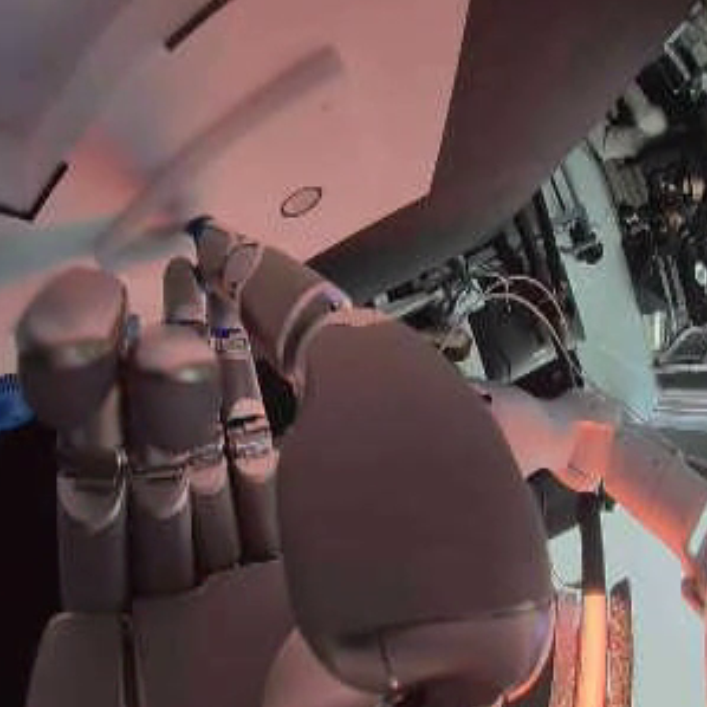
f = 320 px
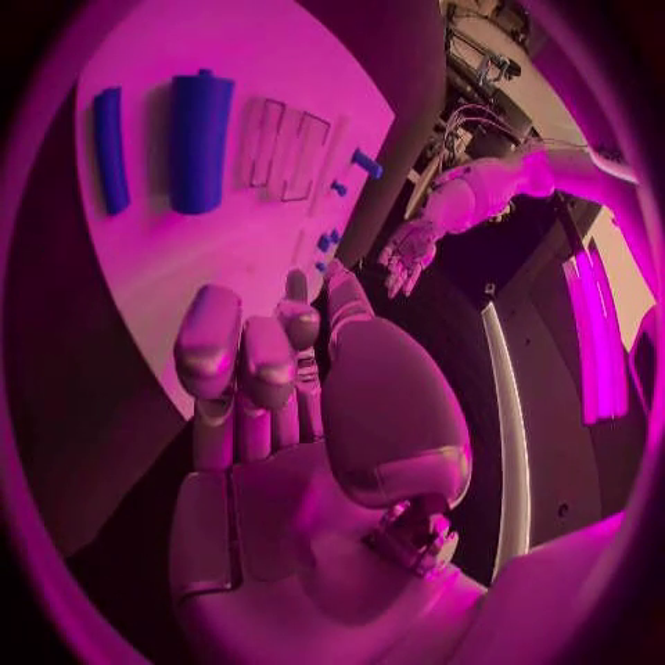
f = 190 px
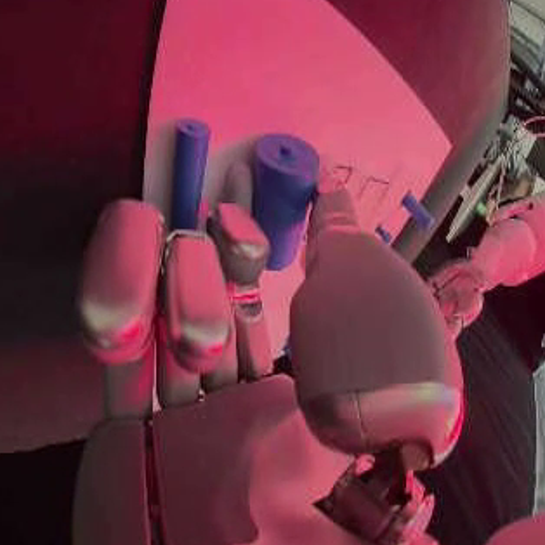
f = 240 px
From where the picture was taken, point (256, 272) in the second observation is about 20.8 centimeters away.
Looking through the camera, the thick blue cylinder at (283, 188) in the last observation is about 10.9 centimeters away.
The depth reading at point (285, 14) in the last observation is 7.6 centimeters.
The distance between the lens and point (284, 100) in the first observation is 8.8 centimeters.
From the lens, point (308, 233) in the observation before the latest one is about 25.3 centimeters away.
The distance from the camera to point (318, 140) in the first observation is 11.6 centimeters.
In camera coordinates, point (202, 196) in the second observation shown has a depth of 7.3 centimeters.
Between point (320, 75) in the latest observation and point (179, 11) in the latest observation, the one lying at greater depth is point (320, 75) in the latest observation.
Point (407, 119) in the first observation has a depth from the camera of 13.1 centimeters.
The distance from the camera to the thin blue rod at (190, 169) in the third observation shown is 8.5 centimeters.
